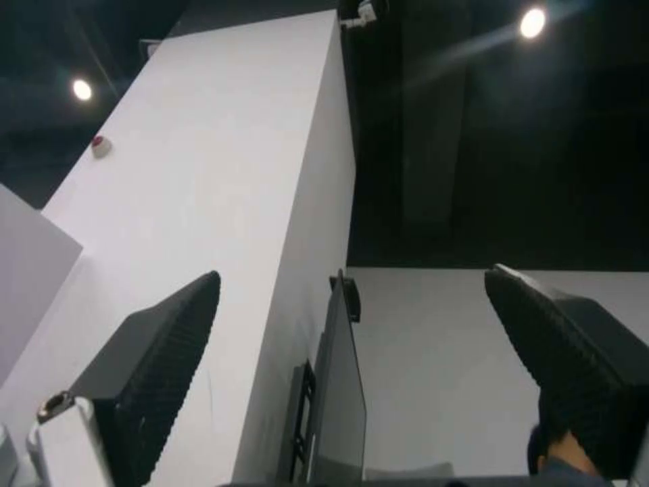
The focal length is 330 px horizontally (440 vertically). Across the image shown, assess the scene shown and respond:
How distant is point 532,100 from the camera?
1968 mm

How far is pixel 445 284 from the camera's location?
2756mm

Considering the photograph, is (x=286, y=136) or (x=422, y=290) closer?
(x=286, y=136)

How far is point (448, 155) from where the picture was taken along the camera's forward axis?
223.8 centimetres

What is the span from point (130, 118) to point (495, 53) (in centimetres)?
195.4

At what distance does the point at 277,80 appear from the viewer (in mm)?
1451

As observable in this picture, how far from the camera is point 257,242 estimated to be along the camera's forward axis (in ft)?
3.386

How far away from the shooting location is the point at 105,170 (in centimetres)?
136.6

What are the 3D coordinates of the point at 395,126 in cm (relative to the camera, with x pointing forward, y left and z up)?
(222.2, -48.2, 60.5)

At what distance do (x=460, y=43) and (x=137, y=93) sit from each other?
5.714 feet

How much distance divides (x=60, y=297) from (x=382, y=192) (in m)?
2.008

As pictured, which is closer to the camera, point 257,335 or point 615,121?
point 257,335

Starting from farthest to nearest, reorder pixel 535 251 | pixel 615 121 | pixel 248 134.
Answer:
pixel 535 251 → pixel 615 121 → pixel 248 134

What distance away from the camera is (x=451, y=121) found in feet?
6.898

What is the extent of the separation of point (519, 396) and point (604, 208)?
3.752 feet

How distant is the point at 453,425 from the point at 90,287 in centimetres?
219.7

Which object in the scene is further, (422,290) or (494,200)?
(422,290)

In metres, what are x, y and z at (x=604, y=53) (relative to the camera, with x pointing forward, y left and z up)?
(1.881, -1.617, 0.832)

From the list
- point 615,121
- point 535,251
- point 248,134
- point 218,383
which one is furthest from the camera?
point 535,251

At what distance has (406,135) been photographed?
7.267 ft

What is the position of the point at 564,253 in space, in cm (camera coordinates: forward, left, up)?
(251.0, -185.2, -5.0)

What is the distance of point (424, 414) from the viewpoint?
2317 millimetres

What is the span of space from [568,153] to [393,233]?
126.1 cm
